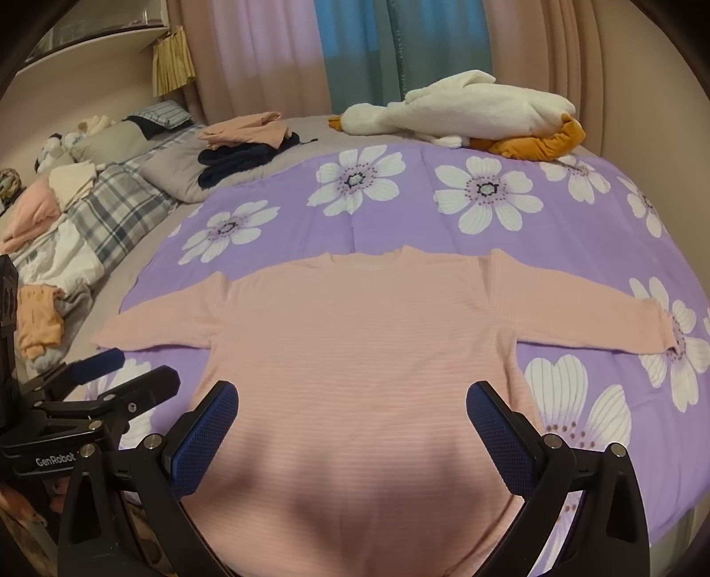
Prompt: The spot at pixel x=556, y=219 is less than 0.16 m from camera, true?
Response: no

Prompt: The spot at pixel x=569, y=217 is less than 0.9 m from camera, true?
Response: yes

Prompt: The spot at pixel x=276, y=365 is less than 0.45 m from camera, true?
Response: yes

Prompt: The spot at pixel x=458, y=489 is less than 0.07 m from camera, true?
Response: no

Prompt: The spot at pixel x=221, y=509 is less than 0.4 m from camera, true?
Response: yes

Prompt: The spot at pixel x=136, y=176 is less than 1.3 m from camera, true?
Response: yes

